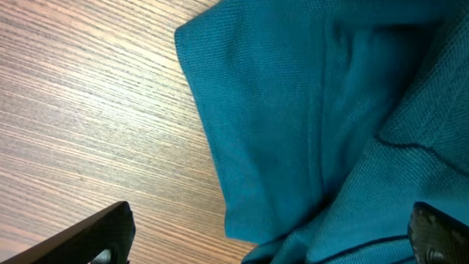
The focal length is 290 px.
[request] Determine the vertical component, in the gripper camera image, of the blue cloth at (367, 64)'s offset from the gripper's pointing line. Measure in mm. Tell me briefly.
[reply] Approximately 31 mm up.
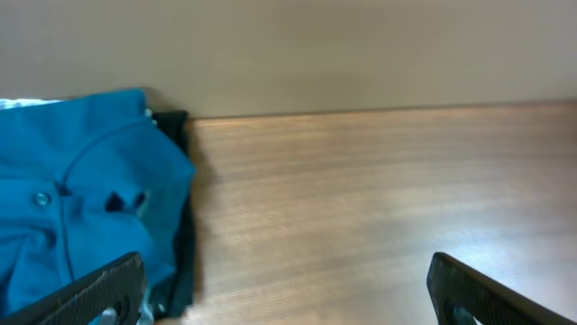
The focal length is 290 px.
[request] Determine the vertical component, in the gripper camera image, of the black garment at (171, 293)'s offset from the gripper's pointing line. Measure in mm. Tell me briefly.
[reply] Approximately 199 mm down.
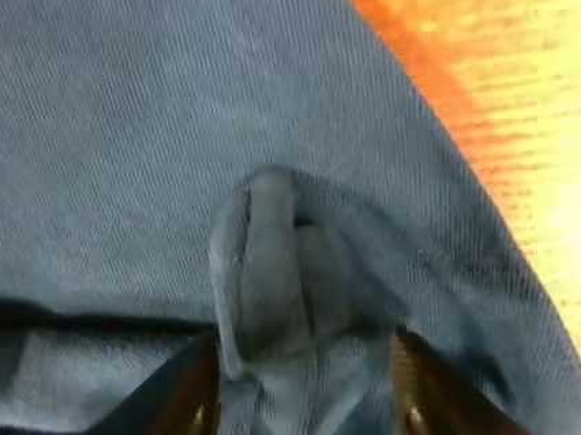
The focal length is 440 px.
[request] Determine the vertical component, in the gripper camera image, of the blue cloth at (111, 74)'s offset from the gripper's pointing line. Measure in mm. Tell me briefly.
[reply] Approximately 53 mm up.
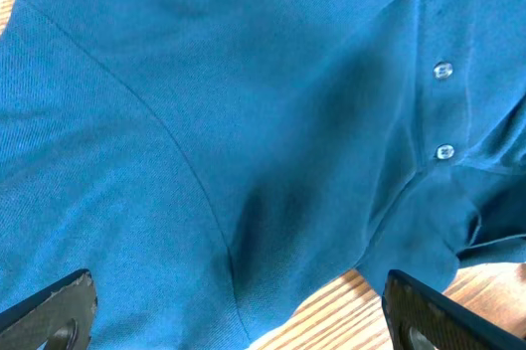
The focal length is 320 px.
[request] Determine the vertical component, in the gripper camera image, of the blue cloth at (183, 139)'s offset from the gripper's pointing line. Measure in mm. Tell me briefly.
[reply] Approximately 6 mm up.
